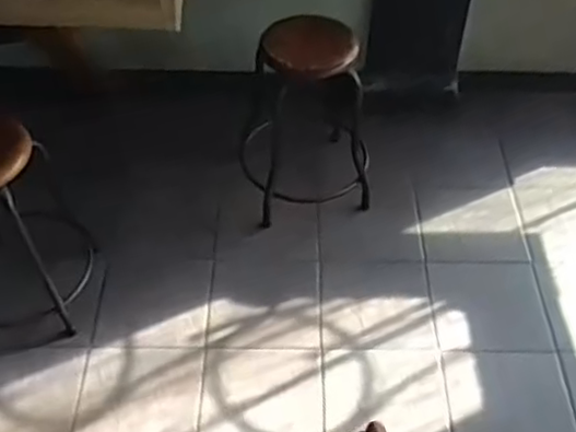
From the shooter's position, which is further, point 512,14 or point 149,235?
point 512,14

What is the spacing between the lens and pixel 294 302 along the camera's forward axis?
6.065ft

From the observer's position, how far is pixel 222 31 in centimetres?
211.6

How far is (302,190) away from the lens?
2243 mm

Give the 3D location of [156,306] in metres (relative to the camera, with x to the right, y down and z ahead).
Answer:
(-0.335, 0.232, 1.825)

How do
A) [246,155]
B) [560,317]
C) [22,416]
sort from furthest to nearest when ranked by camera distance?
[246,155]
[560,317]
[22,416]

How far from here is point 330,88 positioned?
2.140 metres

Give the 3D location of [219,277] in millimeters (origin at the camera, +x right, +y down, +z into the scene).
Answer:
(-182, 162, 1890)

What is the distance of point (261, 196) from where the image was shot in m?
1.990

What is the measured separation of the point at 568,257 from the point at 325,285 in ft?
2.136

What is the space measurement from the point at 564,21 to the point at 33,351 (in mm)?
1759

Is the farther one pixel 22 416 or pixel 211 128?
pixel 211 128

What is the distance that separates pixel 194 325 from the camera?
1.794 metres

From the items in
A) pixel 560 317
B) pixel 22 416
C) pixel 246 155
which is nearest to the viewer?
pixel 22 416

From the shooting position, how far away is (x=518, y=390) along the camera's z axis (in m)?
1.677

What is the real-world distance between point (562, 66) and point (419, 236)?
0.747 m

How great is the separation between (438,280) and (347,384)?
417 mm

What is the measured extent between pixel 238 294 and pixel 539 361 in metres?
0.767

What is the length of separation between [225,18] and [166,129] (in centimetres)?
37.6

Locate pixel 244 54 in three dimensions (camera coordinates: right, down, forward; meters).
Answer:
(-0.128, -0.469, 2.144)

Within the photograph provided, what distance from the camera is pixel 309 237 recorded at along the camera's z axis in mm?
1984

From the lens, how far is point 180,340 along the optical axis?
1.767m

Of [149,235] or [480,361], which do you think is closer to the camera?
[480,361]
